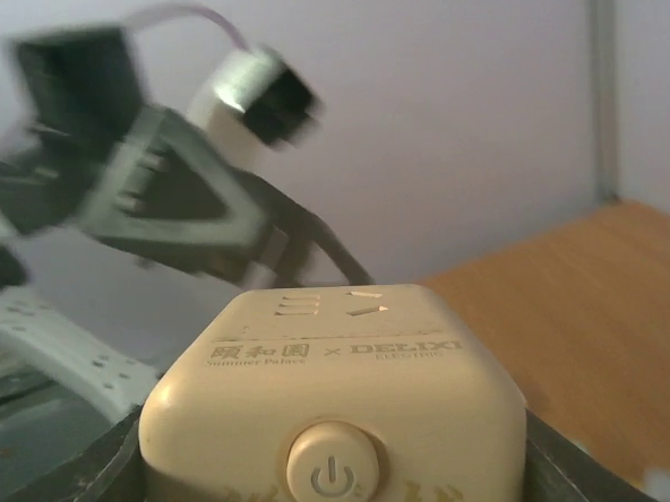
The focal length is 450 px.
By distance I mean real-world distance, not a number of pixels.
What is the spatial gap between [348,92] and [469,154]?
0.233m

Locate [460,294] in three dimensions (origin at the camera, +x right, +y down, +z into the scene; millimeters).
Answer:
(200, 70, 711)

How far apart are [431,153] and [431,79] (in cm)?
11.5

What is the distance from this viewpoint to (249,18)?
0.617m

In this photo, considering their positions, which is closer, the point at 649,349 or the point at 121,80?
the point at 121,80

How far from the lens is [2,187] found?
1.004 feet

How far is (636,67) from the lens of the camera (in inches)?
26.13

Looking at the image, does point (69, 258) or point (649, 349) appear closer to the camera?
point (649, 349)

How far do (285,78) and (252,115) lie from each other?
27 millimetres

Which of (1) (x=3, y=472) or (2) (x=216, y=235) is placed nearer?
(2) (x=216, y=235)

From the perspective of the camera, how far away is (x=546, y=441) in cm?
6.2

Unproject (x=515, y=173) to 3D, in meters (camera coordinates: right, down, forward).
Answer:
(0.318, -0.137, 0.781)

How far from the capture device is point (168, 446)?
0.057 m

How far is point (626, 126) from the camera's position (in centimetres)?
73.2

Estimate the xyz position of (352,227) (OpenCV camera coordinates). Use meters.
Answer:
(0.030, -0.040, 0.772)

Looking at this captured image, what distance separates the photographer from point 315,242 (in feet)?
0.915

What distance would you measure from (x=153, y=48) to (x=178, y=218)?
0.533 meters

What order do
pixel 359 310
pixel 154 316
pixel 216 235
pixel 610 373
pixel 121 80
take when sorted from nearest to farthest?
pixel 359 310 → pixel 216 235 → pixel 121 80 → pixel 610 373 → pixel 154 316

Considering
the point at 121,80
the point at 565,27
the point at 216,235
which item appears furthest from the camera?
the point at 565,27

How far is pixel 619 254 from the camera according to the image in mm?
663

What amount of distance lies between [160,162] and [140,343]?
70.5 cm

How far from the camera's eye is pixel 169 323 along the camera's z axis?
0.805m

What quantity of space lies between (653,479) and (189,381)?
33.5 cm
